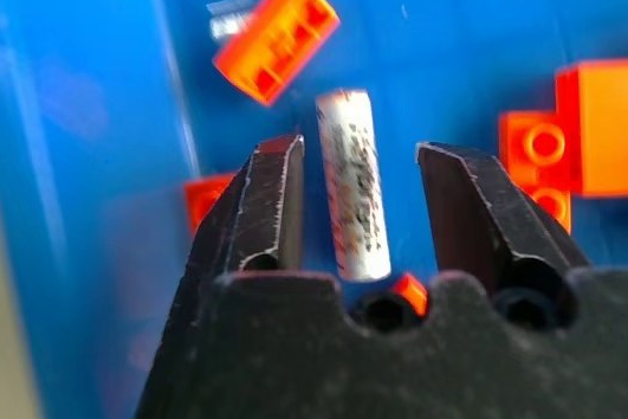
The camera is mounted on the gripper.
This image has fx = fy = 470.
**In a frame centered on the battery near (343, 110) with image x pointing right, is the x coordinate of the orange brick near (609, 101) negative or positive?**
positive

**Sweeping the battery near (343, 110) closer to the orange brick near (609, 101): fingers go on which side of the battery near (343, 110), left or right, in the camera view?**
left

